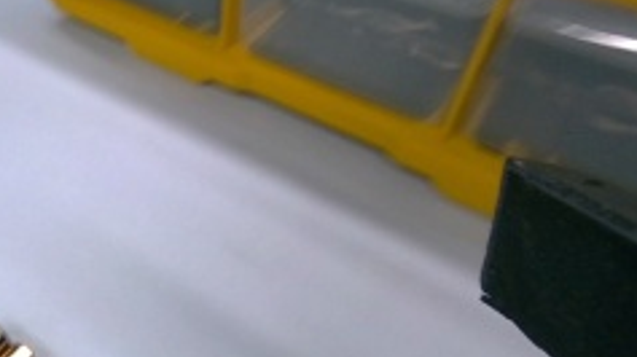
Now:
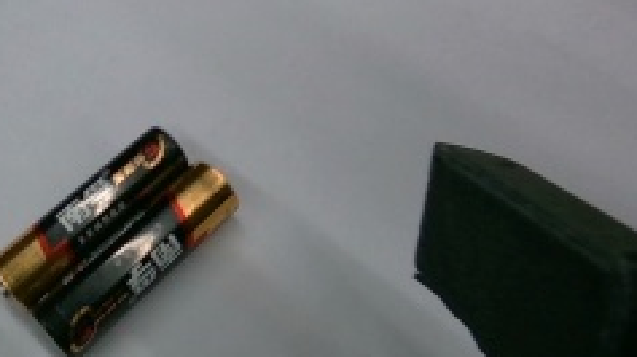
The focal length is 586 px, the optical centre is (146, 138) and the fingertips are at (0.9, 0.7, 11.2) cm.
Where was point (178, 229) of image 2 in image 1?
out of view
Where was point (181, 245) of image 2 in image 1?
out of view
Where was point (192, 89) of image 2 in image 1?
[18, 293]
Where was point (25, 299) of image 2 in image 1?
out of view
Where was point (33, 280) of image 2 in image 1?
out of view
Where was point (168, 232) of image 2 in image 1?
out of view
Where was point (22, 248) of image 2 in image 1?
out of view
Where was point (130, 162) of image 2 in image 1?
out of view
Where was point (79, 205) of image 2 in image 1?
out of view
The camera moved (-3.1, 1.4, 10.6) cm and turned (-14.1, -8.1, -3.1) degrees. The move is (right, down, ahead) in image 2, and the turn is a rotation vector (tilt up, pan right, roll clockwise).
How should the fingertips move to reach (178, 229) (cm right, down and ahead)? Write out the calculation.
Match in image 1: out of view, so can't triangulate
Depth ≈ 12.5 cm
Right of the camera = (x - centre x) × depth / focal length = (178 - 146) × 12.5 / 586 = 0.7 cm
Down from the camera = (y - centre y) × depth / focal length = (229 - 138) × 12.5 / 586 = 1.9 cm
Offset = (right, down, depth) - fingertips = (0.7, 1.9, 12.5) - (0.9, 0.7, 11.2) = (-0.2, 1.2, 1.3) cm
Would closing now pinch that exact spot? maybe
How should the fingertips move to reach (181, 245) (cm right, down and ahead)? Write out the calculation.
Match in image 1: out of view, so can't triangulate
Depth ≈ 12.5 cm
Right of the camera = (x - centre x) × depth / focal length = (181 - 146) × 12.5 / 586 = 0.7 cm
Down from the camera = (y - centre y) × depth / focal length = (245 - 138) × 12.5 / 586 = 2.3 cm
Offset = (right, down, depth) - fingertips = (0.7, 2.3, 12.5) - (0.9, 0.7, 11.2) = (-0.2, 1.6, 1.3) cm
Would closing now pinch that exact spot? no
